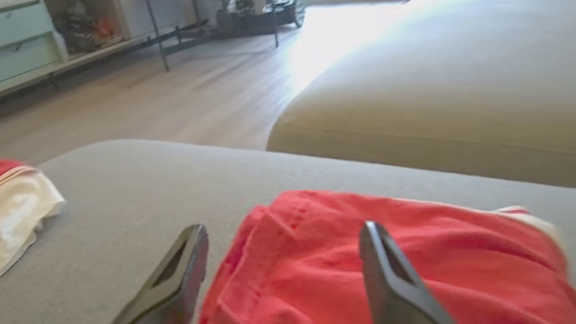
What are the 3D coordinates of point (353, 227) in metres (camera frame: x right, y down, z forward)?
(0.035, 0.035, 0.200)

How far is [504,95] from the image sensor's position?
52.8cm

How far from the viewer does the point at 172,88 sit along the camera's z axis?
205.7cm

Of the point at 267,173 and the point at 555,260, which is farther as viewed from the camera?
the point at 267,173

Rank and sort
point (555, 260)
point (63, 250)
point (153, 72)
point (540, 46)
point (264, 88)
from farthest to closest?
point (153, 72), point (264, 88), point (540, 46), point (63, 250), point (555, 260)

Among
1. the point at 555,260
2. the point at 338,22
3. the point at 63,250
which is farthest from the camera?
the point at 338,22

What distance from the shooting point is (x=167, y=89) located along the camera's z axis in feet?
6.699

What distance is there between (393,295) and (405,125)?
1.571 feet

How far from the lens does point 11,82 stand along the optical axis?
1.900 metres

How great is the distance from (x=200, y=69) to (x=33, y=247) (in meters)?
2.152

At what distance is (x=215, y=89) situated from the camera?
1.945 meters

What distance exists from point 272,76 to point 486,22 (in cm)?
125.0

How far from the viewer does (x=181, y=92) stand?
196.6 centimetres

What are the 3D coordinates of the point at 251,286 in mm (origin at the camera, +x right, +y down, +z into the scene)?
(-16, 53, 158)

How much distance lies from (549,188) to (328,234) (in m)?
0.228

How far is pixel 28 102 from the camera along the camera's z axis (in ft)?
7.236

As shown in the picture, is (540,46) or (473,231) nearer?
(473,231)

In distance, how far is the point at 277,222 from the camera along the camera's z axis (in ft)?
0.616

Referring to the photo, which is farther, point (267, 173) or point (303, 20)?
point (303, 20)

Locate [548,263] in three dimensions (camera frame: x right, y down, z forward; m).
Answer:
(0.114, 0.044, 0.164)

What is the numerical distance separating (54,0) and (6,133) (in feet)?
3.363

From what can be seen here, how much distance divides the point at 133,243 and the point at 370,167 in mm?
229

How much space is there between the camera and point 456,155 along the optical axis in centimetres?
49.6
